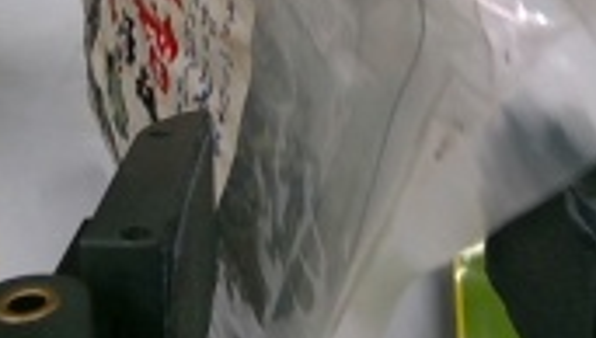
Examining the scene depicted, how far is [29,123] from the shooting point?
0.361 m

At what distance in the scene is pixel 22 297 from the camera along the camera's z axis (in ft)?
0.226

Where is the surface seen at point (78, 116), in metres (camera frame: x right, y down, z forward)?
(-0.105, -0.025, 0.361)

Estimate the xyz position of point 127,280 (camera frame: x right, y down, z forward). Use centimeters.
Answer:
(-1.6, 1.0, 7.3)

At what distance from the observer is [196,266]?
0.086 m

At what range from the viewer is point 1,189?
0.339m

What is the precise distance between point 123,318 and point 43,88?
324 mm

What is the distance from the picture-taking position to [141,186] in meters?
0.084

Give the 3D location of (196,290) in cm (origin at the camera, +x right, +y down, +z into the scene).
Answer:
(-1.1, 1.4, 8.6)

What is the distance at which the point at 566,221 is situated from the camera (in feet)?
0.259

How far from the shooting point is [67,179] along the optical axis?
33.9 cm

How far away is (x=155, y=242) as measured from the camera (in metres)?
0.073

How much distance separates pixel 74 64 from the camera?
1.257 ft
